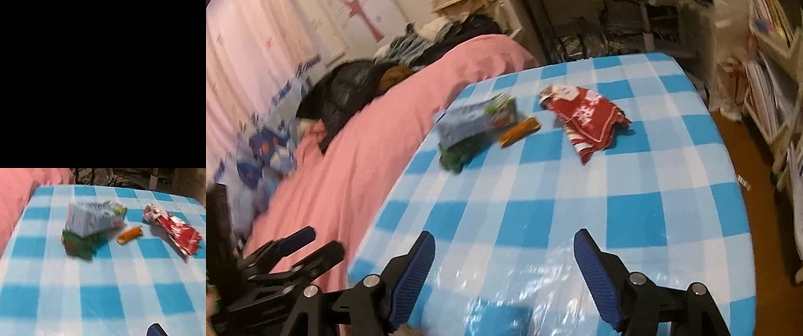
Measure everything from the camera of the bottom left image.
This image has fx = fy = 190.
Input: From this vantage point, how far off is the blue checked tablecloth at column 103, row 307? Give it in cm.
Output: About 24.2cm.
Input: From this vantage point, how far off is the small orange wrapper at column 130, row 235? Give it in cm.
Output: About 35.5cm.
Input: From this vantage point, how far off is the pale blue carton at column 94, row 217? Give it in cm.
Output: About 29.0cm.
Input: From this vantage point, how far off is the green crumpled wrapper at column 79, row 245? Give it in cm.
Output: About 30.0cm.
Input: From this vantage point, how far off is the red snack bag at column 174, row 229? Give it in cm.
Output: About 38.0cm.
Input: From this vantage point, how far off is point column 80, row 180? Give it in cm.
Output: About 145.1cm.
